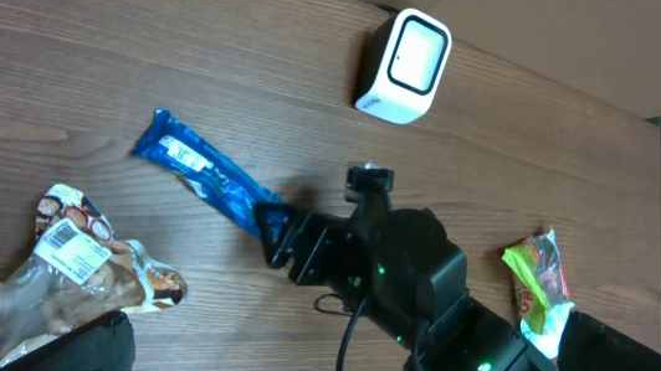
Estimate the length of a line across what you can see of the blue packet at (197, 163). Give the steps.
Physical size ≈ 13.1 cm
Opposite edges: (147, 130), (255, 203)
Size in the image = √((255 - 147)² + (203 - 130)²) = 130 px
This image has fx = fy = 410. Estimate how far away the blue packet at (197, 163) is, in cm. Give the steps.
Depth = focal length · physical size / size in the image = 410 · 13.1 / 130 = 41.3 cm
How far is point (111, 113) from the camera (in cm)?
40.5
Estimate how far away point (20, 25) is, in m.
0.374
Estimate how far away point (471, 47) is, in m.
0.660
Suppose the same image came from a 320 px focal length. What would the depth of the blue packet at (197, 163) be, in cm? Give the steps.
Depth = focal length · physical size / size in the image = 320 · 13.1 / 130 = 32.2 cm
